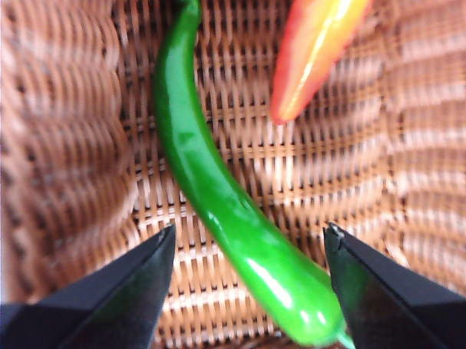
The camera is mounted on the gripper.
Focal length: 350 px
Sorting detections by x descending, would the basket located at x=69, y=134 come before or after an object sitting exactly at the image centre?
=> after
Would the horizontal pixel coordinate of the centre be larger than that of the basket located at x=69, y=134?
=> yes
